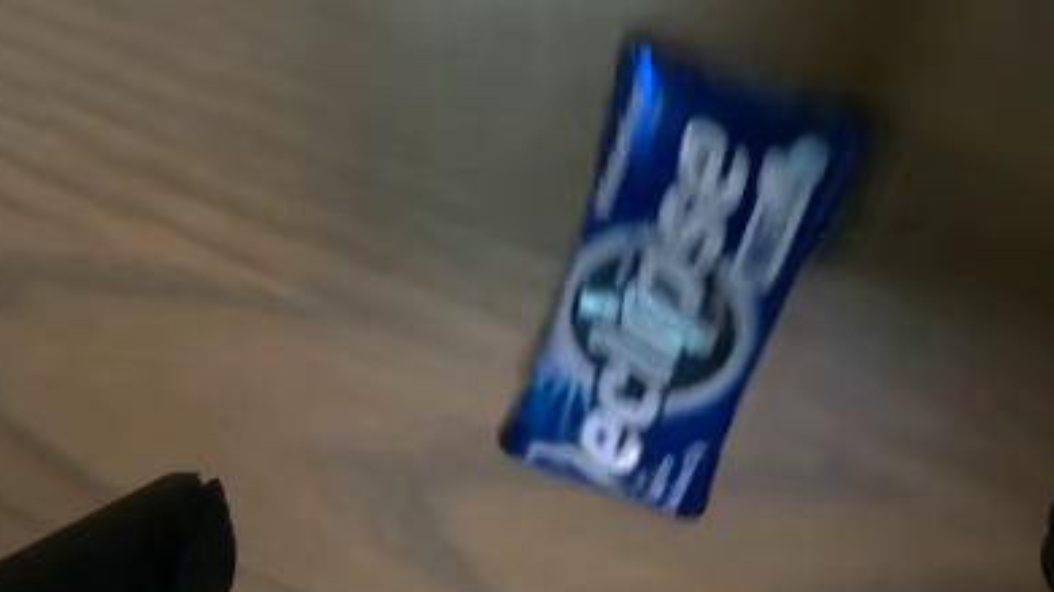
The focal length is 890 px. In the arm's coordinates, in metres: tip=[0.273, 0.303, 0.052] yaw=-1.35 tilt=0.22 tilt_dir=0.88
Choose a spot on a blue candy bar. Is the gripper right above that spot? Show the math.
Blue candy bar: pixel (679, 277)
Where the gripper would land: (688, 332)
Offset right in the picture ≈ -0.002 m
Offset up in the picture ≈ 0.009 m
Picture right, in the arm's axes = (cos(yaw), sin(yaw)) = (cos(-1.35), sin(-1.35)) = (0.219, -0.976)
Picture up, in the arm's axes = (-sin(yaw), cos(yaw)) = (0.976, 0.219)
Move = offset right · picture right + offset up · picture up = -0.002 · (0.219, -0.976) + 0.009 · (0.976, 0.219) = (0.008, 0.004) m
Target = tip + move = (0.273, 0.303) + (0.008, 0.004) = (0.281, 0.307) m
Length of the move = √(0.008² + 0.004²) = 0.009 m
Lined up (within 0.02 m)? 0.009 < 0.02, so yes
